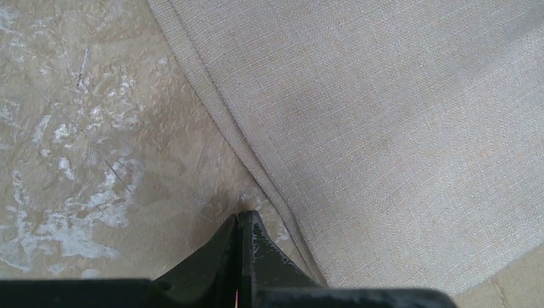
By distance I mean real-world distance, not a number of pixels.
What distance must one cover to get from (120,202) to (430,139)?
0.141 metres

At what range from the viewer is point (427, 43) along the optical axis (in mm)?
155

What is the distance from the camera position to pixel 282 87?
144 mm

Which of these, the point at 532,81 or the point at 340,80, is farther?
the point at 532,81

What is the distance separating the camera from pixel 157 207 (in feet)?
0.464

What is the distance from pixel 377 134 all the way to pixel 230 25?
0.080 metres

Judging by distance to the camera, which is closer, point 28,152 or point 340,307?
point 340,307

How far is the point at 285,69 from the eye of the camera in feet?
0.470

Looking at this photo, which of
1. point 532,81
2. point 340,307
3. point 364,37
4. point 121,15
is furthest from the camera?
point 532,81

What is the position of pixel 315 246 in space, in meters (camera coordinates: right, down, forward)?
(0.020, 0.043, 0.160)

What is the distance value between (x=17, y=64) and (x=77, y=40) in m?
0.023

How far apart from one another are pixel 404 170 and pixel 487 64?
6.3 cm

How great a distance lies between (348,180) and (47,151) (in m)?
0.125

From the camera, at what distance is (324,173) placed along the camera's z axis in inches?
6.07

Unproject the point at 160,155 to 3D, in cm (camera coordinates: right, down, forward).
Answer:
(-4.5, 0.1, 13.8)

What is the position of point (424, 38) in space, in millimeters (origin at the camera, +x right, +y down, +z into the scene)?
(68, -51, 154)

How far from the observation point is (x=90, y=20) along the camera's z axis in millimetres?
125

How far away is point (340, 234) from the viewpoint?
6.35 inches

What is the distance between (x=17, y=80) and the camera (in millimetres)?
123

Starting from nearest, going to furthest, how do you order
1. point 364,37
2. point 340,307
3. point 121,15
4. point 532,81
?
1. point 340,307
2. point 121,15
3. point 364,37
4. point 532,81

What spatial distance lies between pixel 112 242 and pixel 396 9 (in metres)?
0.155

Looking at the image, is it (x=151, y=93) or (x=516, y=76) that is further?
(x=516, y=76)

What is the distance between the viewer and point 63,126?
5.06 inches
